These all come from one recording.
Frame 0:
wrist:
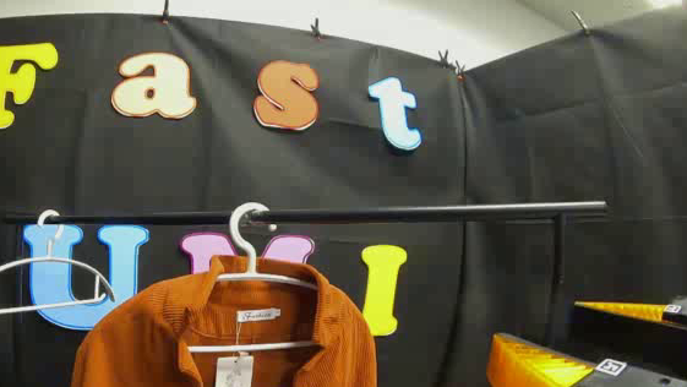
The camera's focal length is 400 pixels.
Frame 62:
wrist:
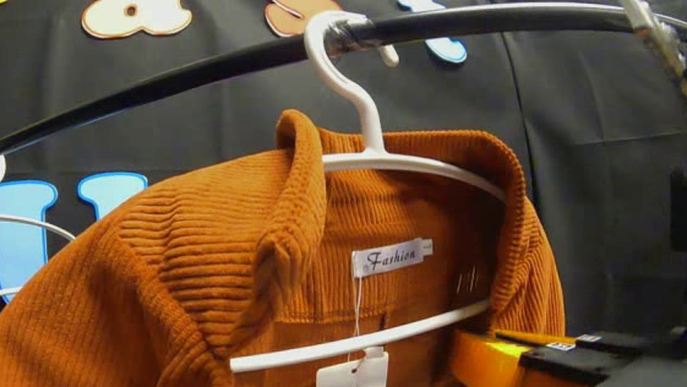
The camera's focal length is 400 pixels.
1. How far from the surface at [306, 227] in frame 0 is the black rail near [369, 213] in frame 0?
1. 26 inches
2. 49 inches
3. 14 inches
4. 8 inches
1
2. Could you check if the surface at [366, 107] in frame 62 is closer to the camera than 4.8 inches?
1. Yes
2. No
2
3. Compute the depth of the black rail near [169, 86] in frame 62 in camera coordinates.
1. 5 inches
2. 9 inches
2
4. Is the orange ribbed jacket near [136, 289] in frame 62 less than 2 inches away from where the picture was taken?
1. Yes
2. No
2
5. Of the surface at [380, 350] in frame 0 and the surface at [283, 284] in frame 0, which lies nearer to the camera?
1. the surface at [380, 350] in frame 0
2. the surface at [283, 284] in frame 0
2
